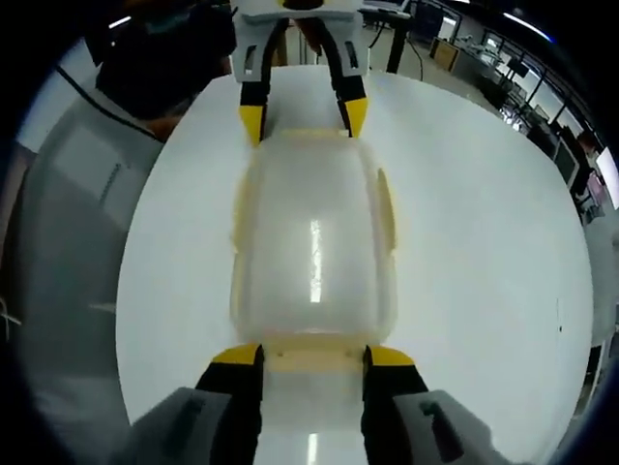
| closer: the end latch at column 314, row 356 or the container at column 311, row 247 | the end latch |
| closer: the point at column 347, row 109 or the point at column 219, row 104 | the point at column 347, row 109 |
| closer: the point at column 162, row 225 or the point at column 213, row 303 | the point at column 213, row 303 |
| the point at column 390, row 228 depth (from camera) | 150mm |
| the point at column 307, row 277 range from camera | 137mm |
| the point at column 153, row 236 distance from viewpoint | 148mm |
